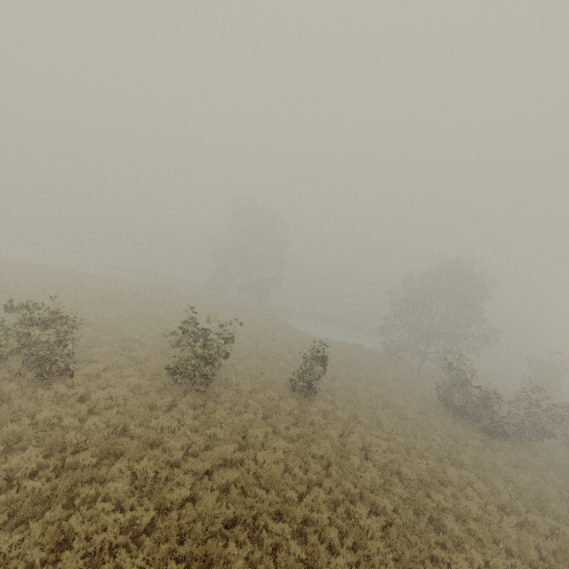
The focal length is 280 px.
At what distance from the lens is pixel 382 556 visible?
24.5 feet

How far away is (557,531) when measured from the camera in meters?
10.7

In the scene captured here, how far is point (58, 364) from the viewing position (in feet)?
34.7

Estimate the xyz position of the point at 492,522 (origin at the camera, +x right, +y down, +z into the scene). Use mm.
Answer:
(7616, 8725, 10438)

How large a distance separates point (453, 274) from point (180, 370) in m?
30.0

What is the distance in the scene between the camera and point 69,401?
989 cm

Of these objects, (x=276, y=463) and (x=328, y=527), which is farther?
(x=276, y=463)

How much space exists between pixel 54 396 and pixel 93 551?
607 cm

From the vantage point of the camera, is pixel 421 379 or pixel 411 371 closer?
pixel 421 379

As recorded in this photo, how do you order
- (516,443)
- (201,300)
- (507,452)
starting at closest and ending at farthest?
1. (507,452)
2. (516,443)
3. (201,300)

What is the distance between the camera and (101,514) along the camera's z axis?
21.2ft

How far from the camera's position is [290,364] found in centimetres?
2294

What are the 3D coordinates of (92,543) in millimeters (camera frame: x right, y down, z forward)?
(-3935, 5298, 5816)

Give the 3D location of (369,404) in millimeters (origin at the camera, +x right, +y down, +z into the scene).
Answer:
(5563, 7893, 18641)

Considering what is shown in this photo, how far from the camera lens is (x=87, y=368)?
12.6 metres

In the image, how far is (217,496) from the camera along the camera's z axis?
8.16m

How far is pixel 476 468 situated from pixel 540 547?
4.32 m

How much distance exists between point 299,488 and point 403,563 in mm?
3215

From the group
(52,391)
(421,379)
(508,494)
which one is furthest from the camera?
(421,379)

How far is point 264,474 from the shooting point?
896cm

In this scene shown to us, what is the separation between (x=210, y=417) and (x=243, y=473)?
7.99 ft

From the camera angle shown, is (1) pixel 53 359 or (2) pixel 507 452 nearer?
(1) pixel 53 359
